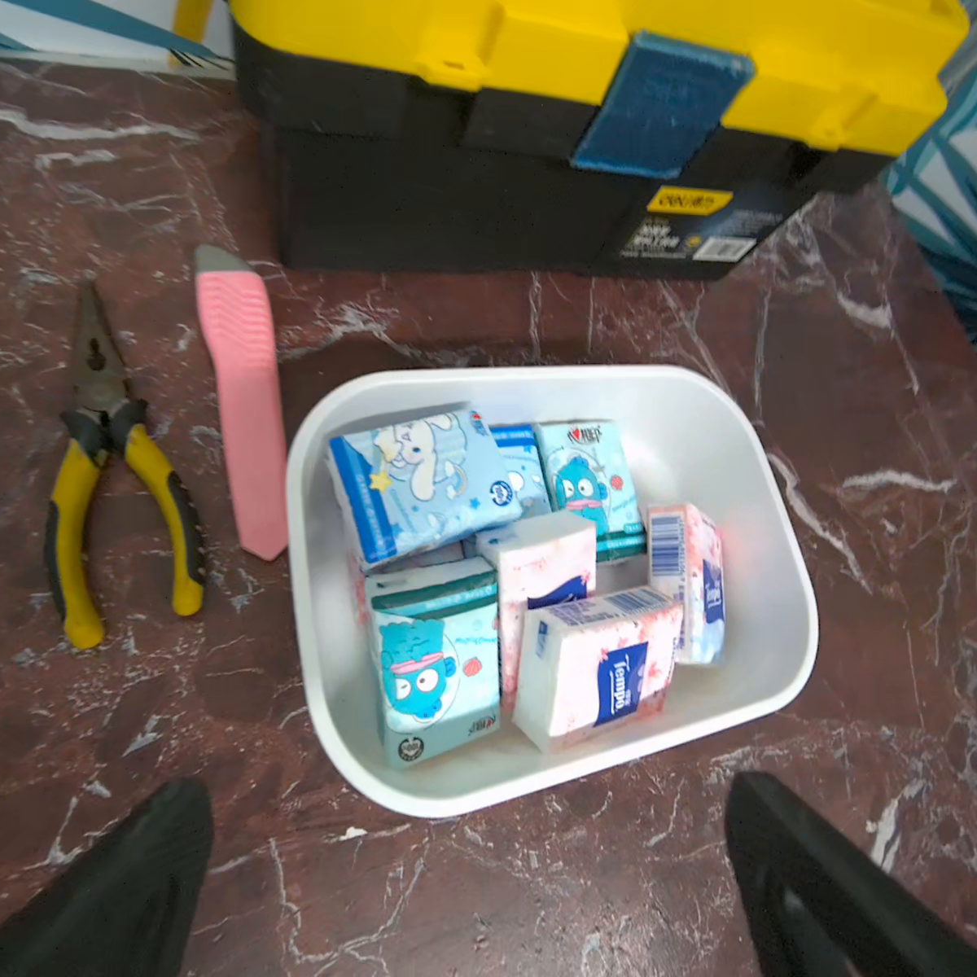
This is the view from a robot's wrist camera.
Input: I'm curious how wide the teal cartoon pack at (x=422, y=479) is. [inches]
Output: 2.1 inches
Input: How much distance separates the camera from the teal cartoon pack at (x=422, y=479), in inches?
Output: 9.2 inches
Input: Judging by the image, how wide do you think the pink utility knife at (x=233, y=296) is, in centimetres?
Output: 2.8 centimetres
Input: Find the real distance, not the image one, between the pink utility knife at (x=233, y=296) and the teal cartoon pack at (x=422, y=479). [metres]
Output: 0.143 metres
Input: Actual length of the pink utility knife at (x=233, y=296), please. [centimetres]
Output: 15.4 centimetres
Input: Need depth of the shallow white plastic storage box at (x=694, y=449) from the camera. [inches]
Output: 12.6 inches
